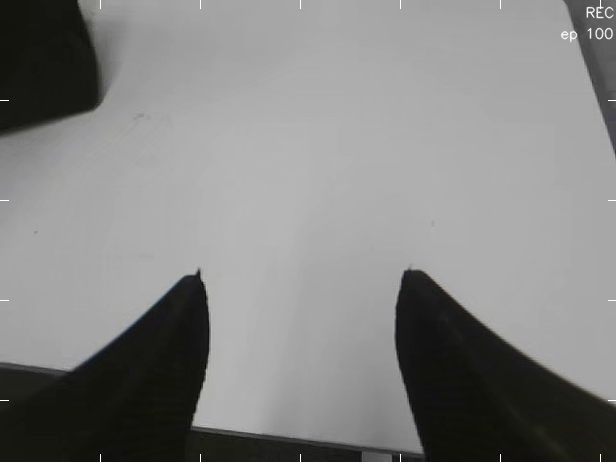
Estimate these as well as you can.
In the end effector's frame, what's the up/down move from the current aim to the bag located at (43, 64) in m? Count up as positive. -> 0.020
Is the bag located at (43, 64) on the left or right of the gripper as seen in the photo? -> left
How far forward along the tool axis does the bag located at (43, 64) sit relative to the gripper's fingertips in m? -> 0.341
